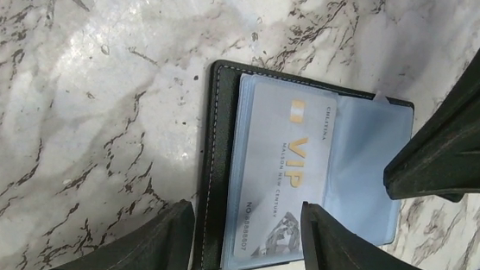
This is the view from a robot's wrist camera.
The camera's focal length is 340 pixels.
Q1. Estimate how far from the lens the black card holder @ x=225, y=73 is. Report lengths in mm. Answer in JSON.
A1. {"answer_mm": 153}

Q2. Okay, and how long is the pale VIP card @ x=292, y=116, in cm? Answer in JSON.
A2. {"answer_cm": 8.9}

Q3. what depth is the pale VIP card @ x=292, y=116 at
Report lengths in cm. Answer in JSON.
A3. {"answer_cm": 17.1}

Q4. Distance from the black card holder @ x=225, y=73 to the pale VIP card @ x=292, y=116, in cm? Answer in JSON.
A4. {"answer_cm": 4.0}

